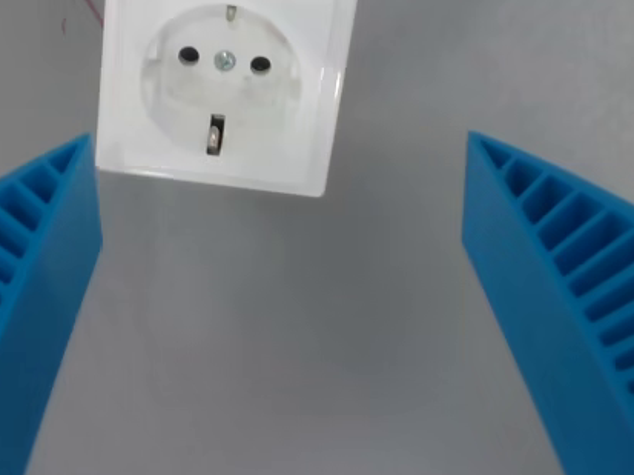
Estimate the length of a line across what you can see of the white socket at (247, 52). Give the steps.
Physical size ≈ 5.9 cm
Edges: (104, 34), (345, 65)
Size in the image = √((345 − 104)² + (65 − 34)²) = 243 px
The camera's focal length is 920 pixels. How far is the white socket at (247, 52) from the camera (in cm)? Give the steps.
Distance = focal length × physical size ÷ size in the image = 920 × 5.9 ÷ 243 = 22.3 cm
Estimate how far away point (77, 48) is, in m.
0.275
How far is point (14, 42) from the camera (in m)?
0.274
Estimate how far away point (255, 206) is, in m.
0.297
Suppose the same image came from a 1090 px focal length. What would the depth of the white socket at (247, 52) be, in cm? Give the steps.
Distance = focal length × physical size ÷ size in the image = 1090 × 5.9 ÷ 243 = 26.5 cm
